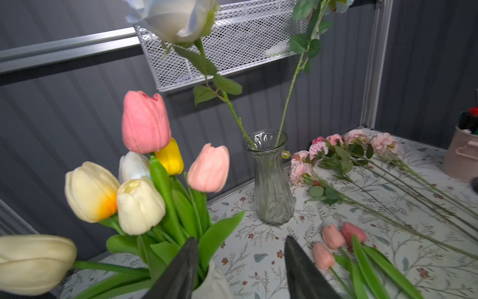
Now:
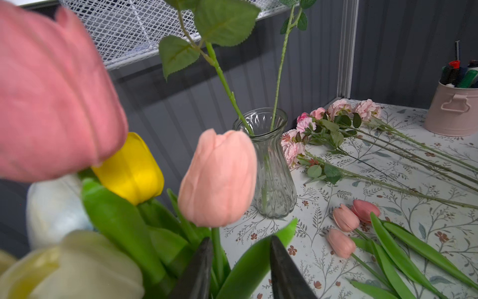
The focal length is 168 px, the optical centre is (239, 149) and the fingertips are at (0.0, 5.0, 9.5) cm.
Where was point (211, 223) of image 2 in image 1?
[196, 187]
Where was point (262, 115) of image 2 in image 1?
[269, 135]
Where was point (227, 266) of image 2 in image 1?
[209, 224]
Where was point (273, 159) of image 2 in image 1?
[276, 173]
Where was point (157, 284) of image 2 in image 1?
[170, 215]
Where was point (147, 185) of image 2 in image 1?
[174, 167]
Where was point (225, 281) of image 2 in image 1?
[206, 231]
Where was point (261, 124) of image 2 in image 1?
[268, 142]
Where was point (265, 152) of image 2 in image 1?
[267, 166]
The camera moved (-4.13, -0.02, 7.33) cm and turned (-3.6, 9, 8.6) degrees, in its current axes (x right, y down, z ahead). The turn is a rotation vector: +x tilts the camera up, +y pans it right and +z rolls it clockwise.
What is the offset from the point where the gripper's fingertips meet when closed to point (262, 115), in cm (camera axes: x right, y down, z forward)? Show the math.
In image 1: (269, 135)
Lens distortion: small
Corrected for the turn = (269, 135) rotated by (3.6, -9, -8.6) degrees = (239, 122)
Disparity in x = 239 − 262 = -23 px
Pixels from centre = 239 − 239 = 0 px
Depth = (focal length × move right − pixels from centre × move ahead) / disparity = (168 × (-4.13) − 0 × 7.33) / (-23) = (-693.84 − 0) / (-23) = -693.84 / (-23) = 30.2 cm
Right of the camera ≈ 4.2 cm
Down from the camera ≈ -5.7 cm
Offset = (right, down, depth) − fingertips = (4.2, -5.7, 30.2) − (0.0, 5.0, 9.5) = (4.2, -10.7, 20.7) cm
Between the fingers? no
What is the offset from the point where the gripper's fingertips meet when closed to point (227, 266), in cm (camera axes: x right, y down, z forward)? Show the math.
In image 1: (209, 224)
Lens distortion: small
Corrected for the turn = (209, 224) rotated by (3.6, -9, -8.6) degrees = (193, 220)
Disparity in y = 220 − 266 = -46 px
Pixels from centre = 220 − 149 = 71 px
Depth = (focal length × move down − pixels from centre × move ahead) / disparity = (168 × (-0.02) − 71 × 7.33) / (-46) = (-3.36 − 520.43) / (-46) = -523.79 / (-46) = 11.4 cm
Right of the camera ≈ -0.8 cm
Down from the camera ≈ 7.5 cm
Offset = (right, down, depth) − fingertips = (-0.8, 7.5, 11.4) − (0.0, 5.0, 9.5) = (-0.8, 2.5, 1.9) cm
Between the fingers? no
